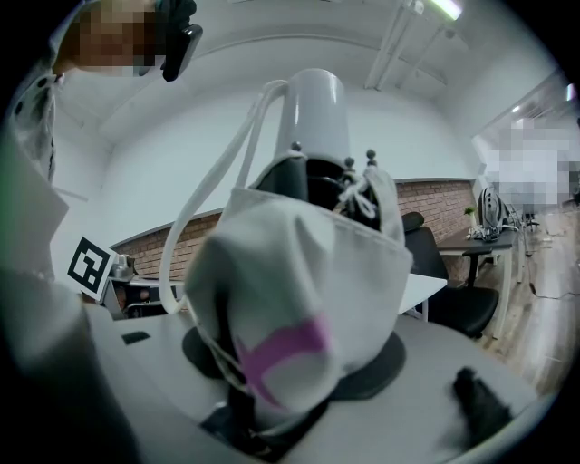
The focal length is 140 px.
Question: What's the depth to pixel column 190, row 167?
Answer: 90.7 centimeters

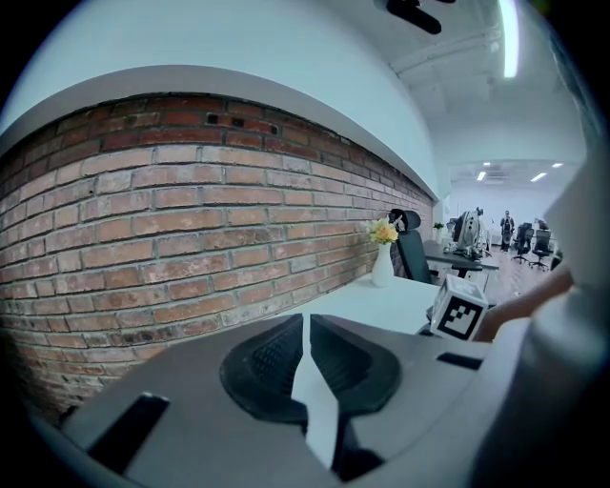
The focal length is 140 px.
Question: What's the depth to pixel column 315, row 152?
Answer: 50.4 centimeters

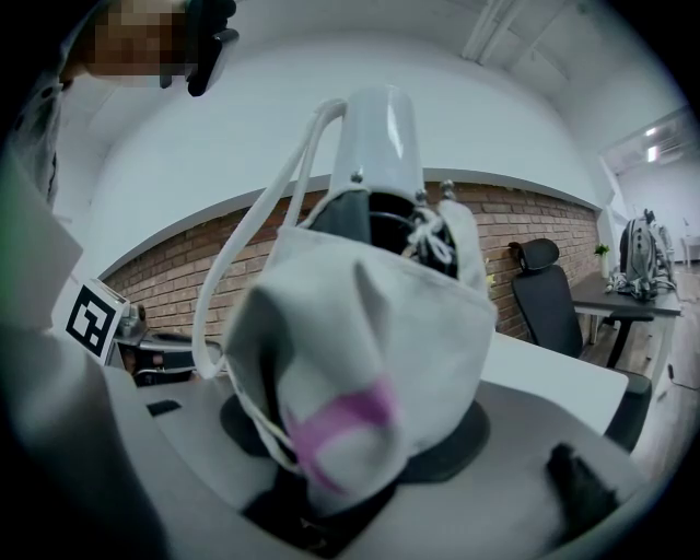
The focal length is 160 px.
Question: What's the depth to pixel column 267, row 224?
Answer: 61.4 centimeters

